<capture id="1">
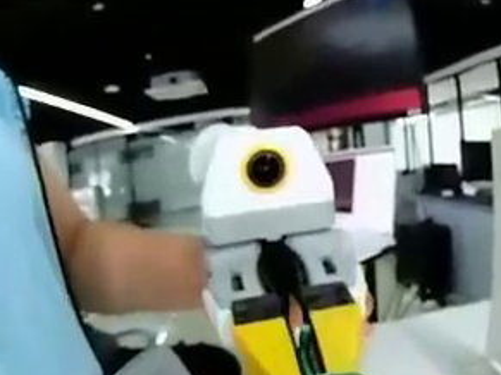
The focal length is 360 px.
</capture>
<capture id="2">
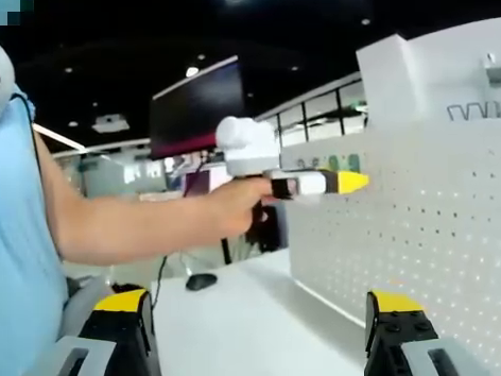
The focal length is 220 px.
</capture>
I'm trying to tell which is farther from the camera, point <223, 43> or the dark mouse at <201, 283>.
Point <223, 43> is further.
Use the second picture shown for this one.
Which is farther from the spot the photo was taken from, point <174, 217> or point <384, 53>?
The more distant is point <384, 53>.
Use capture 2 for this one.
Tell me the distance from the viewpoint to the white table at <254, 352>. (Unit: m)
It's roughly 0.33 meters from the lens.
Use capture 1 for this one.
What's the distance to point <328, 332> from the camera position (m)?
Estimated at 0.13 meters.
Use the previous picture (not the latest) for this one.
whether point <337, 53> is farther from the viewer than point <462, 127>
No
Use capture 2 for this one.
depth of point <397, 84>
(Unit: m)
It's 2.00 meters away.
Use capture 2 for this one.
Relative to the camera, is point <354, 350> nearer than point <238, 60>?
Yes
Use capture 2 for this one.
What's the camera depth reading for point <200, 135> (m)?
0.88 meters from the camera.
